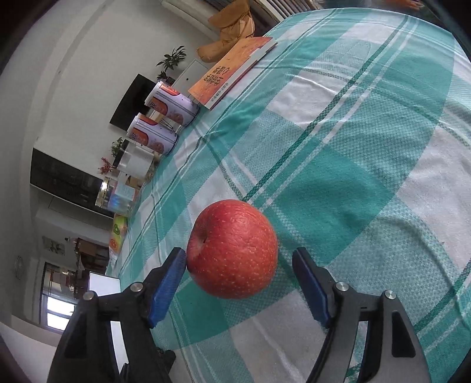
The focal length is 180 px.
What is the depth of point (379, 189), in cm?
9.5
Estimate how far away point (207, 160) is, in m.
0.259
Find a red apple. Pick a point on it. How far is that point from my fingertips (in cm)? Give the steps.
Where the fingertips would meet: at (239, 252), depth ≈ 12.9 cm
Red apple: at (232, 253), depth ≈ 9.8 cm
Forward = object depth - fingertip depth = 9.8 - 12.9 = -3.1 cm
Right of the fingertips ≈ -0.4 cm
Down from the fingertips ≈ -0.8 cm
Straight-line distance = √(forward² + right² + down²) = √((-3.1)² + (-0.4)² + (-0.8)²) = 3.2 cm
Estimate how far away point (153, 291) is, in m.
0.071
